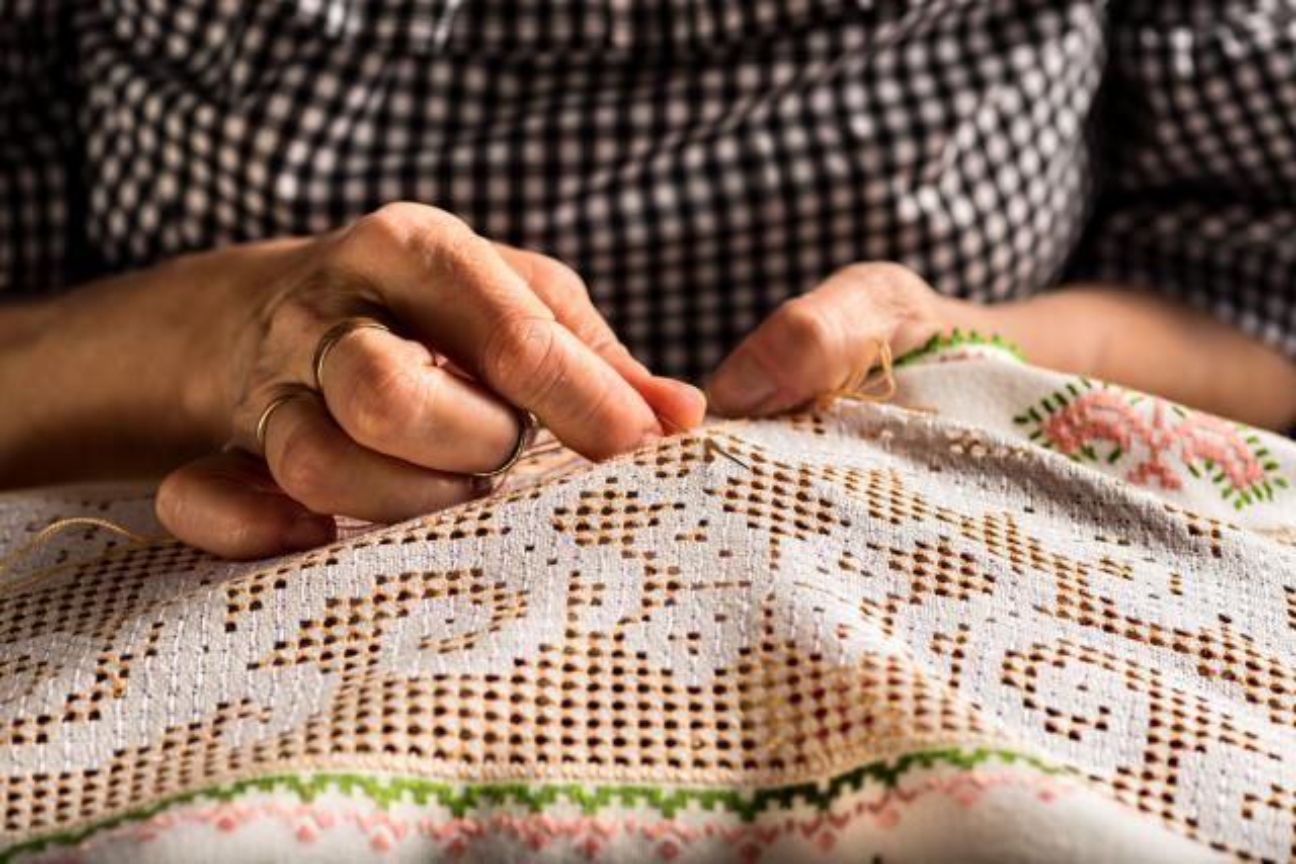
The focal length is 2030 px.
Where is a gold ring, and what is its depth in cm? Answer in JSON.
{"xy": [337, 338], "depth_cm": 40.1}
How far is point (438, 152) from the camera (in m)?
0.527
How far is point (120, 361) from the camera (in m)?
0.515
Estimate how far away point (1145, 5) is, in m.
0.586
